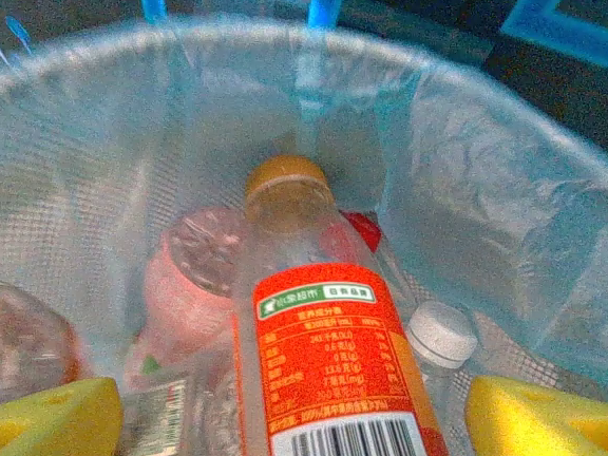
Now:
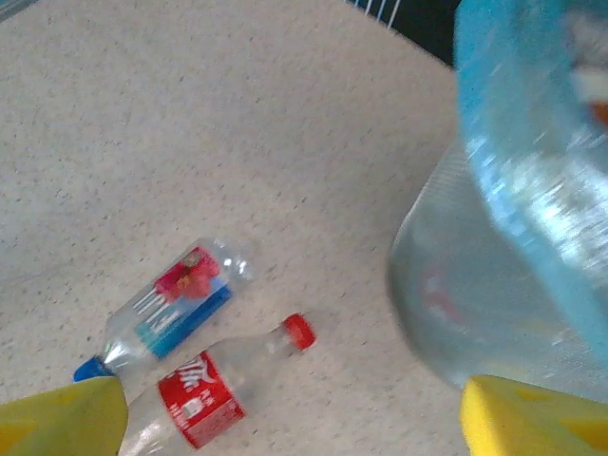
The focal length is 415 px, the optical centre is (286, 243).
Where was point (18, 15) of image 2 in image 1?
out of view
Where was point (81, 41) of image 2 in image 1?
out of view
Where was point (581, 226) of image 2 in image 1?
out of view
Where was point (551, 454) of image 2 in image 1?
on the gripper
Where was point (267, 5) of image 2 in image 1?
out of view
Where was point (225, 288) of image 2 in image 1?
out of view
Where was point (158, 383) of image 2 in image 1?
out of view
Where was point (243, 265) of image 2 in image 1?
out of view
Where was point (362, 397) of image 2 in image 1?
out of view
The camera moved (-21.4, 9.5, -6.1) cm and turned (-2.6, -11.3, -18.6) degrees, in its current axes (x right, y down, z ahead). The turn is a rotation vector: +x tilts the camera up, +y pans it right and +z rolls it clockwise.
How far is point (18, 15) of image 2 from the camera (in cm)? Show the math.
Match in image 1: out of view, so can't triangulate
Depth ≈ 50.7 cm
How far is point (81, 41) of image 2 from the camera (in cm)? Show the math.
Match in image 1: out of view, so can't triangulate
Depth ≈ 49.6 cm
